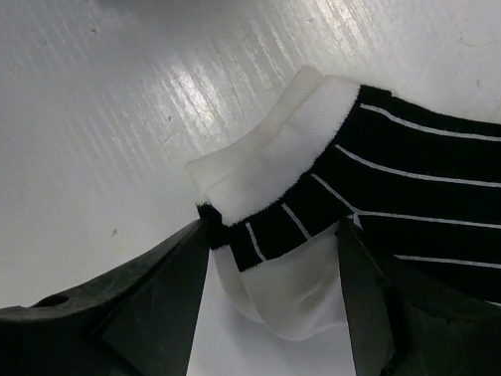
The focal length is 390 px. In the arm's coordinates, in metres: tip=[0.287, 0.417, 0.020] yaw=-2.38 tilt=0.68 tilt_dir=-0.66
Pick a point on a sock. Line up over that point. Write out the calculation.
Sock: pixel (486, 205)
Going straight down, the gripper lands at: (271, 229)
Gap right in the image ≈ 0.077 m
Gap up in the image ≈ 0.012 m
Image right, in the arm's axes = (cos(yaw), sin(yaw)) = (cos(-2.38), sin(-2.38)) = (-0.724, -0.690)
Image up, in the arm's axes = (-sin(yaw), cos(yaw)) = (0.690, -0.724)
Move = gap right × image right + gap up × image up = 0.077 × (-0.724, -0.690) + 0.012 × (0.690, -0.724) = (-0.047, -0.062) m
Target = tip + move = (0.287, 0.417) + (-0.047, -0.062) = (0.240, 0.355) m
Length of the move = √((-0.047)² + (-0.062)²) = 0.078 m
Lined up to begin with (within 0.02 m)? 0.078 ≥ 0.02, so no
